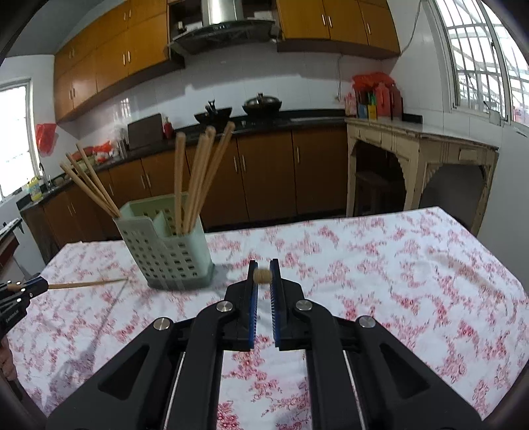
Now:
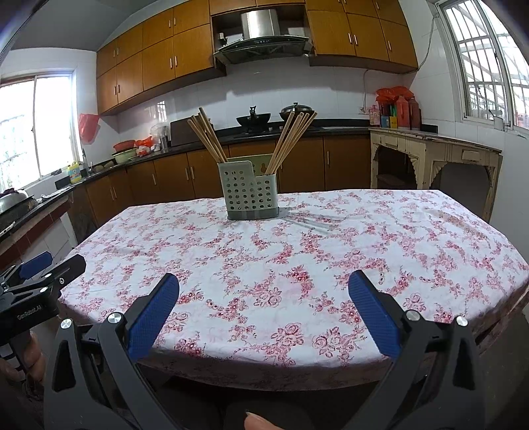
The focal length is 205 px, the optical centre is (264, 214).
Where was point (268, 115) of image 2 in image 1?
[230, 109]
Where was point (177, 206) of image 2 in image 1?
[104, 250]
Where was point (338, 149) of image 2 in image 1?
[310, 145]
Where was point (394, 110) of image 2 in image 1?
[373, 98]
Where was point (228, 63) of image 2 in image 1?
[187, 54]
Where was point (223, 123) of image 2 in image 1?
[182, 121]
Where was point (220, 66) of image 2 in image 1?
[177, 58]
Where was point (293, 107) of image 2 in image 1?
[256, 100]
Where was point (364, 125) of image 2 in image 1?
[339, 115]
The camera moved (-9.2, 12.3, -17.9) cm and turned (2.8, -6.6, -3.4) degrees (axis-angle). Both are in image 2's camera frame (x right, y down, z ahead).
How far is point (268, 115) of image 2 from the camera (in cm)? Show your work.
Match in image 1: (230, 109)
Lens distortion: too large to triangulate
Estimated depth ≈ 166.0 cm
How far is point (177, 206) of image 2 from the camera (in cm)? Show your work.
Match in image 1: (104, 250)
Lens distortion: too large to triangulate
Estimated depth ≈ 64.1 cm
